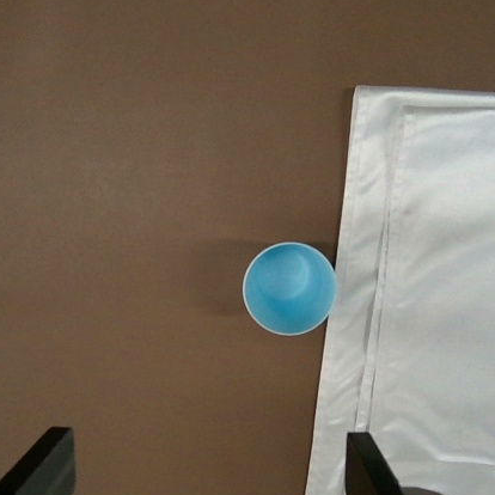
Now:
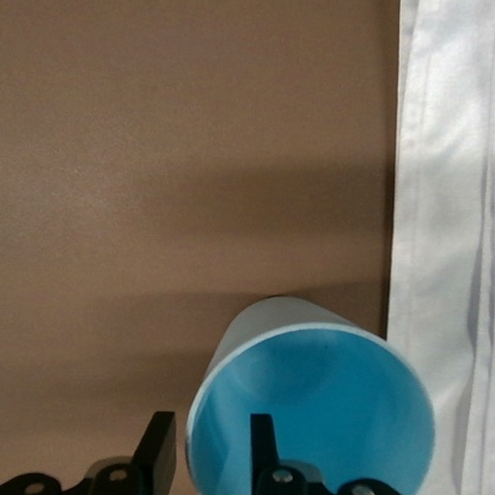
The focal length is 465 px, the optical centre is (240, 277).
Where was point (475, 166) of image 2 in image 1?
[381, 192]
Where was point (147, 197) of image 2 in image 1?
[228, 194]
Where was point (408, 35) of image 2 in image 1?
[352, 131]
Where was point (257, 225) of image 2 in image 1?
[277, 211]
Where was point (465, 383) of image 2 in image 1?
[372, 297]
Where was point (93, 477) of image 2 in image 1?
on the gripper
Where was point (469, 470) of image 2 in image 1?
[372, 343]
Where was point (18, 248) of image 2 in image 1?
[166, 212]
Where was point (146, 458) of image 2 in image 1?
on the gripper
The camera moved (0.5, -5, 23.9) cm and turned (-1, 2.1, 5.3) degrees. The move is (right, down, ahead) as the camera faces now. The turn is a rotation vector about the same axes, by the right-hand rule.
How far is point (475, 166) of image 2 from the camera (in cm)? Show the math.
Same point in image 1: (381, 192)
Lens distortion: small
Without the rotation = (381, 192) rotated by (1, -2.1, -5.3) degrees = (354, 173)
Parallax in x = 354 - 475 = -121 px
Pixels from centre = 354 - 240 = 114 px
Depth = (focal length · move right - pixels from centre · move ahead) / parallax = (465 · 0.5 - 114 · 23.9) / (-121) = (232.5 - 2724.6) / (-121) = -2492.1 / (-121) = 20.6 cm
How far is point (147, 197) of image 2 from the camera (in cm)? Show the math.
Same point in image 1: (228, 194)
Lens distortion: small
Without the rotation = (228, 194) rotated by (1, -2.1, -5.3) degrees = (203, 188)
Parallax in x = 203 - 147 = 56 px
Pixels from centre = 203 - 240 = -37 px
Depth = (focal length · move right - pixels from centre · move ahead) / parallax = (465 · 0.5 - (-37) · 23.9) / 56 = (232.5 - (-884.3)) / 56 = 1116.8 / 56 = 19.9 cm
